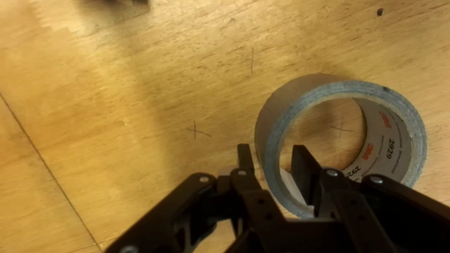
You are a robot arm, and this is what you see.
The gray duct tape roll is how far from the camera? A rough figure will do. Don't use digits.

One hundred seventy-one millimetres.

